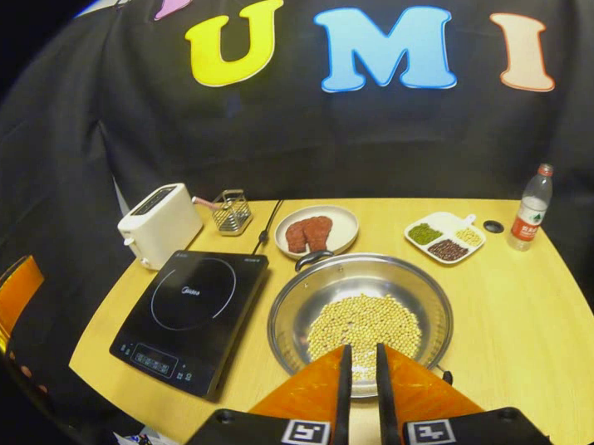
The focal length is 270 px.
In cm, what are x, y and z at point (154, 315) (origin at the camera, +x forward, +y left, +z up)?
(44.4, 29.6, -19.5)

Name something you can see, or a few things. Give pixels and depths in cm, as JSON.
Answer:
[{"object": "induction cooktop", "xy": [191, 317], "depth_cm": 42.9}, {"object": "table", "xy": [537, 323], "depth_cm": 27.9}]

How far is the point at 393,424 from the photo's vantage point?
0.204ft

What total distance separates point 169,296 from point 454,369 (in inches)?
21.02

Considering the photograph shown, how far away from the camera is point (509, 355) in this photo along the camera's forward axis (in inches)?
10.12

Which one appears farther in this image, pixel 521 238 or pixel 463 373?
pixel 521 238

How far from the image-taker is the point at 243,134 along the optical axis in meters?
0.772

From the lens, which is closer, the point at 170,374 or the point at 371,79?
the point at 170,374

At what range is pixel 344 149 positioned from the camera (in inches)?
27.87

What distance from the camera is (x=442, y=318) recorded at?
298 mm

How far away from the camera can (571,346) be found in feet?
0.674

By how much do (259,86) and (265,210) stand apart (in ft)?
1.378

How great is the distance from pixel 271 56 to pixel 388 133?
16.06 inches

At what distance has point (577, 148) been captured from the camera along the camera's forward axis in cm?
40.7

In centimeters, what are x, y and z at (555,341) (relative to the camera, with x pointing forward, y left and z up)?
(23.2, -40.2, -22.2)

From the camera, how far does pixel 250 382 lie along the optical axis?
1.150 ft

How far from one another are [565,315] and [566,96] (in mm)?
654

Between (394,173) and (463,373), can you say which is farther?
(394,173)
